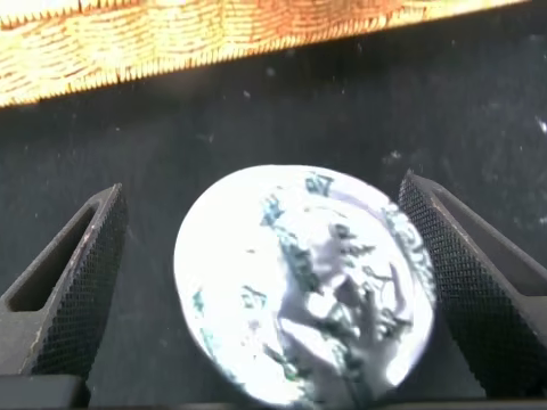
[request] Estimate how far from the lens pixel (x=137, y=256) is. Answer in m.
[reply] Pixel (x=137, y=256) is at a depth of 0.179 meters.
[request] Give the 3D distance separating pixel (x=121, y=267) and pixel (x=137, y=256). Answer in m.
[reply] The straight-line distance between pixel (x=121, y=267) and pixel (x=137, y=256) is 0.009 meters.
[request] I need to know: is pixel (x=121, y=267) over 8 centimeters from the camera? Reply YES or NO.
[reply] YES
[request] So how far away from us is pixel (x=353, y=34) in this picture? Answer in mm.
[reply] From the viewpoint of this photo, pixel (x=353, y=34) is 205 millimeters away.
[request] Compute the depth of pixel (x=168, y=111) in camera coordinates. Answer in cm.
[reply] In this image, the depth of pixel (x=168, y=111) is roughly 19.1 centimeters.
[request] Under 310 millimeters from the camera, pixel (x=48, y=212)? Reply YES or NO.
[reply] YES
